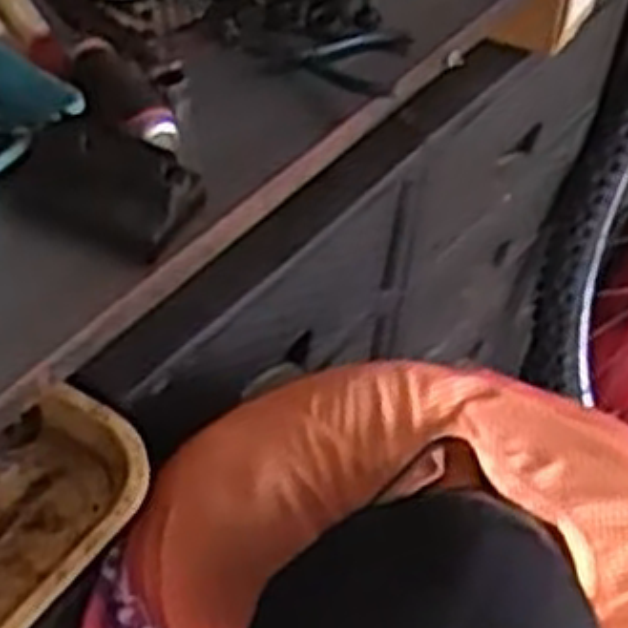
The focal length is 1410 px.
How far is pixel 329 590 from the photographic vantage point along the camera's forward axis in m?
0.643

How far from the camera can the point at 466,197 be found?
120.0 cm

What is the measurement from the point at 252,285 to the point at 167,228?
157 mm

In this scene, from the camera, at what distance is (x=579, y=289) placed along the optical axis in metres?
1.437

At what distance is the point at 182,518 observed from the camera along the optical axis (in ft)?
2.740

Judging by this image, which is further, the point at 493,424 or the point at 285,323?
the point at 285,323

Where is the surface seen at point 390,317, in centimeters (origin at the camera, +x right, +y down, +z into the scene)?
(6.4, 0.3, 118.6)

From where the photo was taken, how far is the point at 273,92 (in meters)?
0.922

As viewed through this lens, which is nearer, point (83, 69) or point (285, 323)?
point (83, 69)

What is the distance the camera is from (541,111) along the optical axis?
1.250 meters

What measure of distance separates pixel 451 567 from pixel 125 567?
324 millimetres

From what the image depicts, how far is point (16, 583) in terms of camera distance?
0.766 meters

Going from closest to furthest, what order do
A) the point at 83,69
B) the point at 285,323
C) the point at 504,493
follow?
the point at 504,493, the point at 83,69, the point at 285,323

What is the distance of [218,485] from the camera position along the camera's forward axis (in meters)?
0.824

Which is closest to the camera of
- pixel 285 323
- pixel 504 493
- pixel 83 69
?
pixel 504 493

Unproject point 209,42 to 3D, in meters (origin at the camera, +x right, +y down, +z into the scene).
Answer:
(-0.071, -0.182, 0.951)

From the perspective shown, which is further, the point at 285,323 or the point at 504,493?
the point at 285,323

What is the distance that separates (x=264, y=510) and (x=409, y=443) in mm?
94

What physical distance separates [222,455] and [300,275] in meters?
0.207

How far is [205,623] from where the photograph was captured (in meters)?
0.871

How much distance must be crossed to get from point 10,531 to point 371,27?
0.423 metres

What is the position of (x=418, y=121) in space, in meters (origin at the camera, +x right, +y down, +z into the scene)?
(0.078, -0.143, 1.052)

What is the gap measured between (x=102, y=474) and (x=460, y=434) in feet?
0.691
